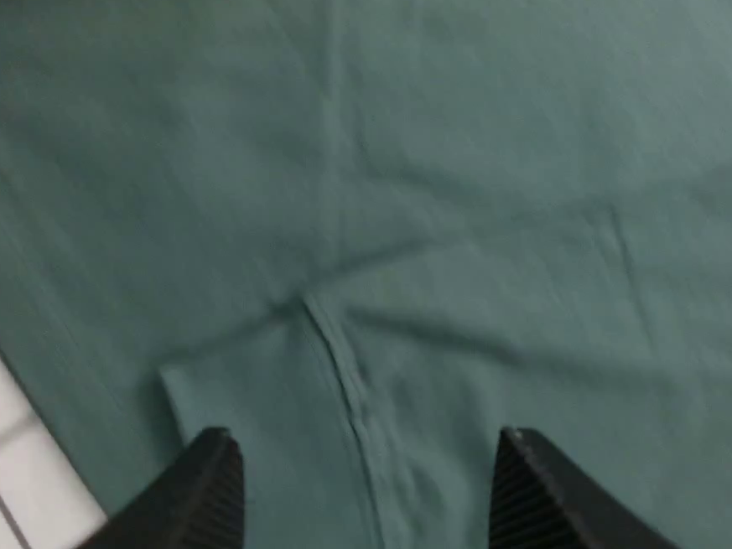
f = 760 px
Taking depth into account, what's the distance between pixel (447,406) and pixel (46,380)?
Around 13.2 cm

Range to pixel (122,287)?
Around 24.5 cm

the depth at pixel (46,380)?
Around 24.2 cm

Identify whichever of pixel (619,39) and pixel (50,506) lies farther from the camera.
Pixel (619,39)

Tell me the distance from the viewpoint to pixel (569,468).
Around 10.0 cm

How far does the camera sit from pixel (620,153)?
Around 28.0 cm

